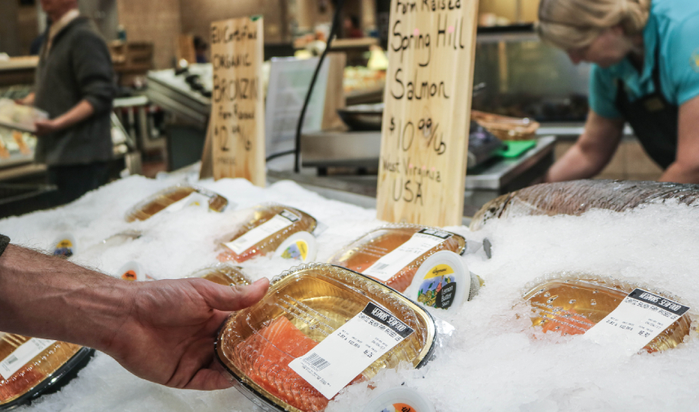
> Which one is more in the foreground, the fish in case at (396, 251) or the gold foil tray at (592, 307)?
The gold foil tray.
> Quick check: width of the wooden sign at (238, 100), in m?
0.11 m.
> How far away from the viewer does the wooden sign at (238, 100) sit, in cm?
166 cm.
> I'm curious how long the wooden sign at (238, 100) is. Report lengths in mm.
349 mm.
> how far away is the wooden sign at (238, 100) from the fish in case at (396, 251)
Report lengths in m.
0.72 m.
